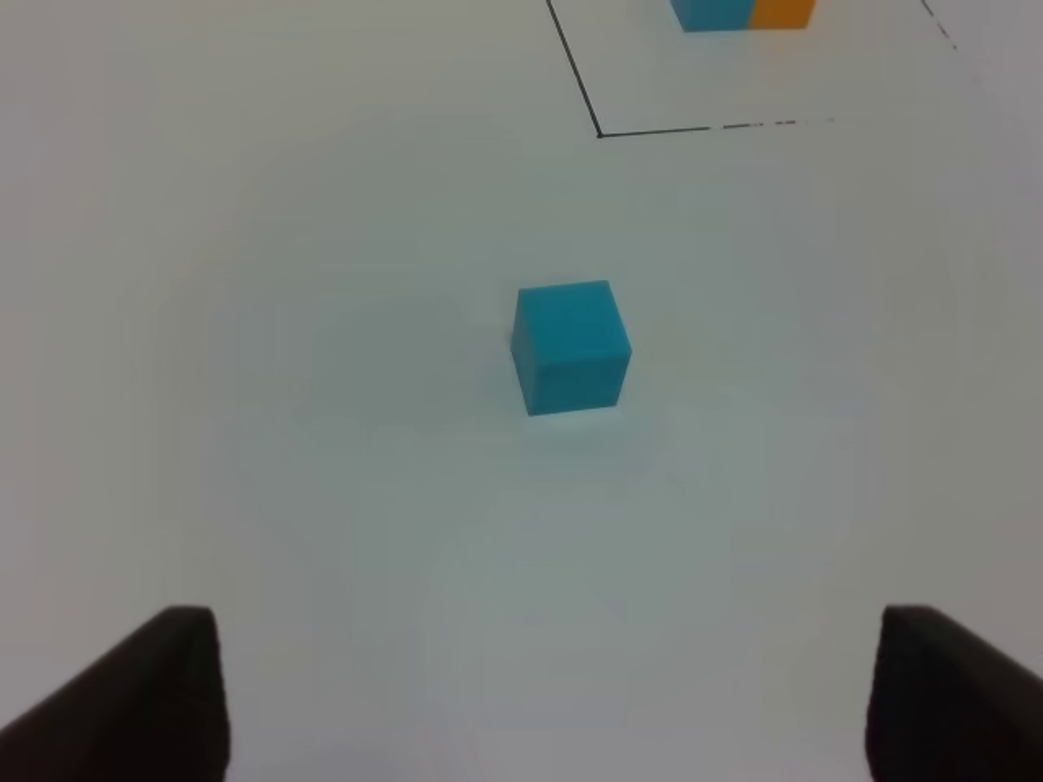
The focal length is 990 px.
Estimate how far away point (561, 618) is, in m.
0.342
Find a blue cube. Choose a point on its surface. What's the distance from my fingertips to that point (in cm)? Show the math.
Where the fingertips would meet: at (557, 637), depth ≈ 12.4 cm
Blue cube: at (571, 346), depth ≈ 36.6 cm
Forward = object depth - fingertip depth = 36.6 - 12.4 = 24.2 cm
Right of the fingertips ≈ 1.2 cm
Down from the fingertips ≈ -4.9 cm
Distance = √(forward² + right² + down²) = √(24.2² + 1.2² + (-4.9)²) = 24.7 cm
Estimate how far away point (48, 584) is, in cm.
32.6
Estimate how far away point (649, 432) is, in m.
0.394
